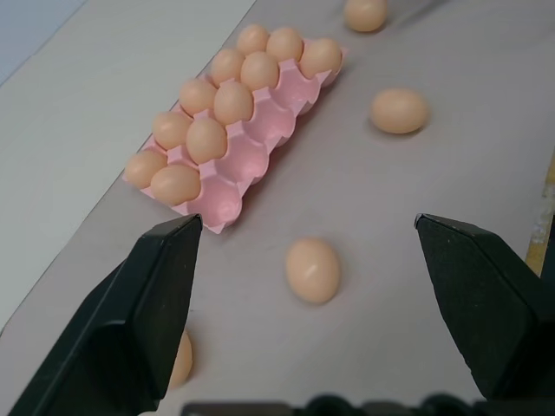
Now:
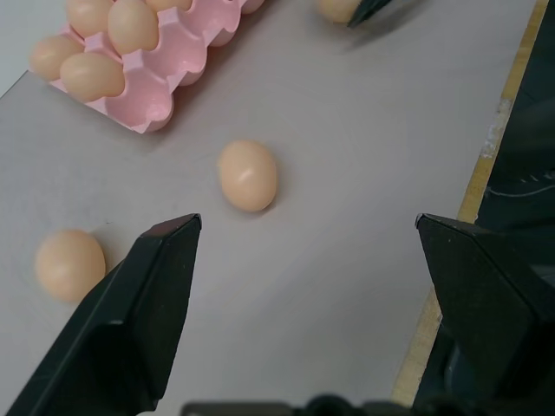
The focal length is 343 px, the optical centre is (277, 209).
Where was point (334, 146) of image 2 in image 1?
[388, 236]
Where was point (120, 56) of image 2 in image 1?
[197, 164]
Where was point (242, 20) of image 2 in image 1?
[298, 123]
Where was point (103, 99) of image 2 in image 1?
[185, 203]
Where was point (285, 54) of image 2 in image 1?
[336, 151]
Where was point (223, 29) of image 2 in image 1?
[282, 137]
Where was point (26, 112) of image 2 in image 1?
[119, 211]
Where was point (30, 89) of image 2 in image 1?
[122, 191]
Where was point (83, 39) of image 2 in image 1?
[166, 150]
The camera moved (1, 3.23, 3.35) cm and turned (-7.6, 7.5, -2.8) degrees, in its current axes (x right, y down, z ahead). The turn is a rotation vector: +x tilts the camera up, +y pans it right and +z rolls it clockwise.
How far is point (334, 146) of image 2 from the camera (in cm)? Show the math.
In image 1: (388, 236)
Lens distortion: small
Corrected for the turn = (388, 236) rotated by (7.6, -7.5, 2.8) degrees = (340, 194)
Shift in y = 194 - 146 = 48 px
Pixels from centre = 194 - 209 = -15 px
Depth = (focal length * move down - pixels from centre * move ahead) / shift = (343 * 3.23 - (-15) * 3.35) / 48 = (1107.89 - (-50.25)) / 48 = 1158.14 / 48 = 24.1 cm
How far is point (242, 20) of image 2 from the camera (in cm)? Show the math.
In image 1: (298, 123)
Lens distortion: small
Corrected for the turn = (298, 123) rotated by (7.6, -7.5, 2.8) degrees = (258, 73)
Shift in y = 73 - 20 = 53 px
Pixels from centre = 73 - 209 = -136 px
Depth = (focal length * move down - pixels from centre * move ahead) / shift = (343 * 3.23 - (-136) * 3.35) / 53 = (1107.89 - (-455.6)) / 53 = 1563.49 / 53 = 29.5 cm
